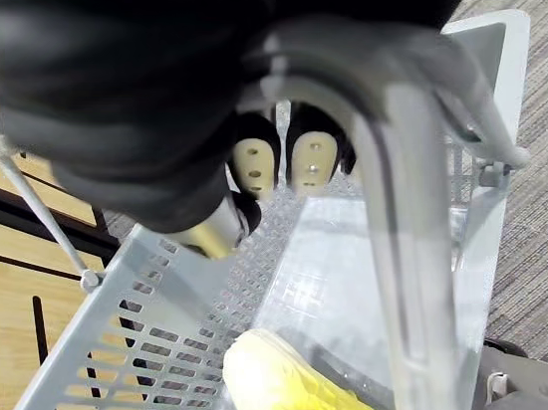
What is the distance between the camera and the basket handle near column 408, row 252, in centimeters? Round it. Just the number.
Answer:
7
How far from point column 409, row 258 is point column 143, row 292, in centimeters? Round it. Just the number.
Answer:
22
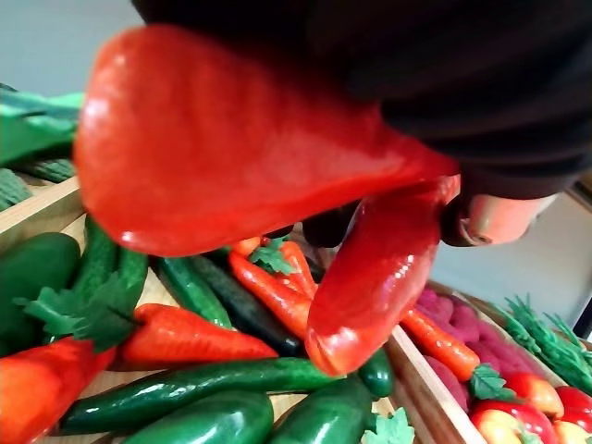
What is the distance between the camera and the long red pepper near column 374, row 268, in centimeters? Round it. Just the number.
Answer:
9
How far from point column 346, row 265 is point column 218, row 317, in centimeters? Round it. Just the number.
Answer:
17
